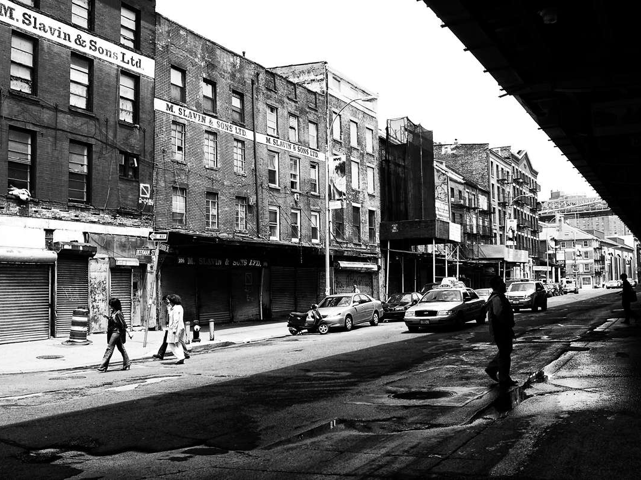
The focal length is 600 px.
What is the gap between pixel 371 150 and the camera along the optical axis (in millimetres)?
43052

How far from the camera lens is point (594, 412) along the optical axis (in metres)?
7.87

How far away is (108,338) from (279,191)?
19558mm

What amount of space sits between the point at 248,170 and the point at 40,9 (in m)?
12.2

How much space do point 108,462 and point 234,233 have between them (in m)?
22.7

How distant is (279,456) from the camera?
6130 millimetres

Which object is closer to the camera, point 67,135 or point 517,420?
point 517,420

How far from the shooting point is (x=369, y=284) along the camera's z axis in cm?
4164

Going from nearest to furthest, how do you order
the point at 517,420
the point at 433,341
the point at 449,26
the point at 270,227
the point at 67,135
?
the point at 517,420
the point at 449,26
the point at 433,341
the point at 67,135
the point at 270,227

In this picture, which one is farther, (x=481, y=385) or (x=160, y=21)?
(x=160, y=21)

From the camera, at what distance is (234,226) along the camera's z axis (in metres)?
28.7

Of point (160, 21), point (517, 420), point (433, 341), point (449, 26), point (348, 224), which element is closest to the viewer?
point (517, 420)

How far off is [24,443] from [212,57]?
2408 centimetres

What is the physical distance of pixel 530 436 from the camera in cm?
665

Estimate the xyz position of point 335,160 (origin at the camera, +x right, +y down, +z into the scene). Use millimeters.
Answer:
(870, -4648, 35181)

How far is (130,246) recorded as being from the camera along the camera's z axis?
75.3 ft

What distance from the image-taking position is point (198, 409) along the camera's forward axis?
859cm

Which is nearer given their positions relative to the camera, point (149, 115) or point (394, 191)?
point (149, 115)

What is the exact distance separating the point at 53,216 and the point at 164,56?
9.08 m

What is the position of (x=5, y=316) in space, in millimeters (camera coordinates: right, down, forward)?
(-9933, 2412, 18770)

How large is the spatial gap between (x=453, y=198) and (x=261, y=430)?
53.3m

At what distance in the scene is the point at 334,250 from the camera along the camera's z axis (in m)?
34.8

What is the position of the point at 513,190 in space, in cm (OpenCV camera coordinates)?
(2519, -642, 7928)
